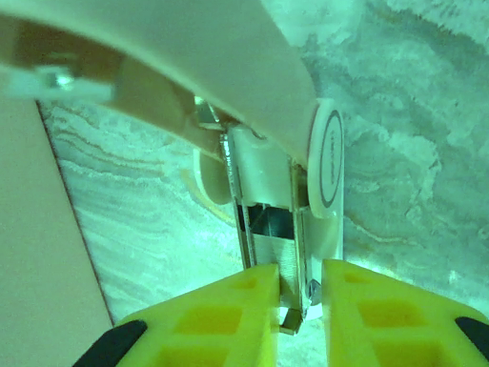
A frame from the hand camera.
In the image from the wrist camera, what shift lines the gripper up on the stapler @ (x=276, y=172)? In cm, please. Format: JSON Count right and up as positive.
{"right_cm": -0.5, "up_cm": 3.4}
